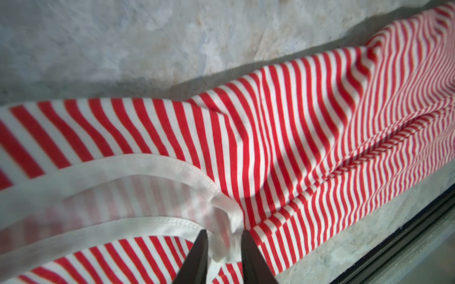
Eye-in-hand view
- the bunched white strap @ (152, 163) approach-axis distance ahead of gripper: 21 millimeters
- jaw alignment to the bunched white strap @ (152, 163): 43 millimeters left / 35 millimeters up
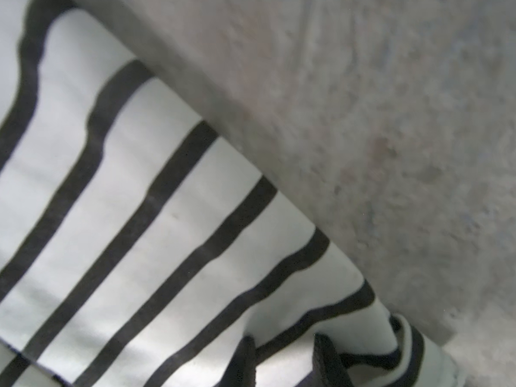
- jaw alignment to the cloth @ (81, 224): 53 millimeters left / 44 millimeters up
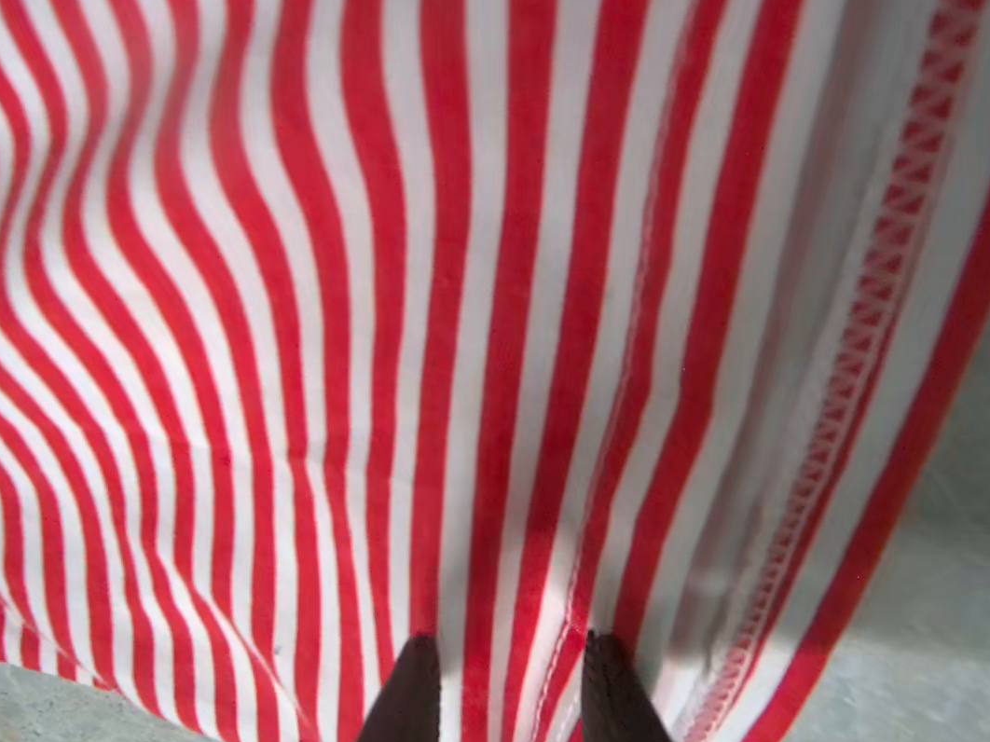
- jaw alignment to the hem @ (876, 302): 43 millimeters right / 56 millimeters up
